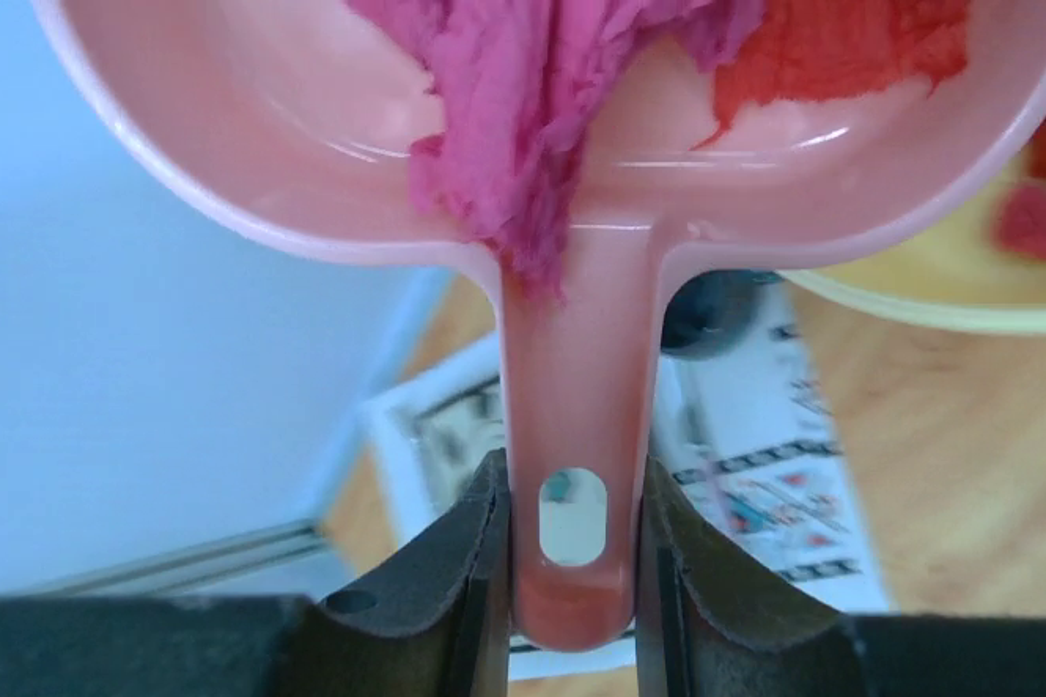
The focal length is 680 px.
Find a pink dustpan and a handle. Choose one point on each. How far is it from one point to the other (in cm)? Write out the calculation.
Pink dustpan: at (261, 98), depth ≈ 10.7 cm
Handle: at (576, 342), depth ≈ 10.9 cm
Gap across the image ≈ 6.3 cm
Depth gap = 10.9 - 10.7 = 0.2 cm
Total distance = sqrt(gap across the image^2 + depth gap^2) = sqrt(6.3^2 + 0.2^2) = 6.3 cm
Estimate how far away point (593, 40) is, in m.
0.094
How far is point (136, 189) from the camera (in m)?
0.400
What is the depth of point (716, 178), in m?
0.114
